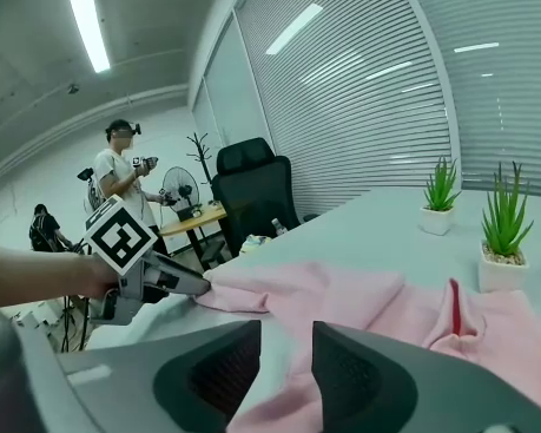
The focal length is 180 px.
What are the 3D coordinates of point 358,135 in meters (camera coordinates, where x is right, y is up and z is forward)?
(0.391, 0.379, 0.727)

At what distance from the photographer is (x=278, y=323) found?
0.616 feet

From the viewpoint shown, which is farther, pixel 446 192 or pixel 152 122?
pixel 152 122

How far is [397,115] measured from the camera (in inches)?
21.50

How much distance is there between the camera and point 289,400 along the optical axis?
0.093 m

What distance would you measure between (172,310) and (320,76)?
1.078m

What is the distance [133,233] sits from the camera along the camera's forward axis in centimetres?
19.0

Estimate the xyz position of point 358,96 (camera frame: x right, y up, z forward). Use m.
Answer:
(0.364, 0.529, 0.649)

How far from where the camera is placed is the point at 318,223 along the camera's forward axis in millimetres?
473

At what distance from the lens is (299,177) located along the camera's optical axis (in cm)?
119.8

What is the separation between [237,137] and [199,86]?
1.293 meters

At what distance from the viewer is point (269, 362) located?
5.52 inches

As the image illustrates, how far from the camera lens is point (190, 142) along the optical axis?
3.043 m

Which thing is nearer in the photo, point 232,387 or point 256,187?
point 232,387

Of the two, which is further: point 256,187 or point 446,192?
point 256,187

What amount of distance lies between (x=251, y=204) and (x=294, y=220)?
291mm

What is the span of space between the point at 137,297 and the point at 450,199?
49.0 cm
